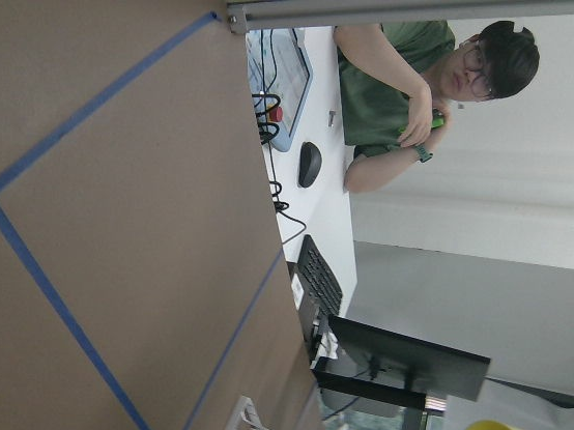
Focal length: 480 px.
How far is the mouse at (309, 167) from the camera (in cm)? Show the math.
Actual size ≈ 10.5 cm
Endpoints: (308, 187), (312, 143)
Apparent size = √((312 - 308)² + (187 - 143)²) = 44 px
Distance = focal length · actual size / apparent size = 480 · 10.5 / 44 = 114.5 cm
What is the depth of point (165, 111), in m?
0.496
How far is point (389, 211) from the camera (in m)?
2.520
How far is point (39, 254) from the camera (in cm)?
38.0
